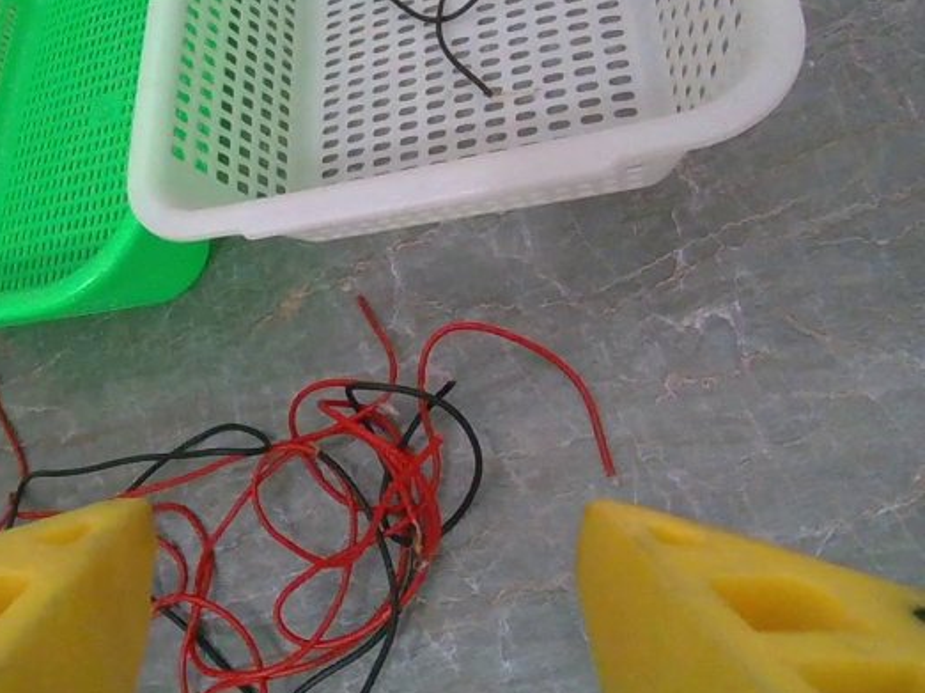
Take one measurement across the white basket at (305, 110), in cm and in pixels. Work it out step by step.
True size ≈ 27.0 cm
Edge pixels: (146, 46), (803, 46)
Size in pixels = 803 - 146 = 657 px
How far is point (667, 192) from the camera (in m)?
0.32
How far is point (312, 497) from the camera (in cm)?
33.7
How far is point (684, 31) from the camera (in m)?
0.30
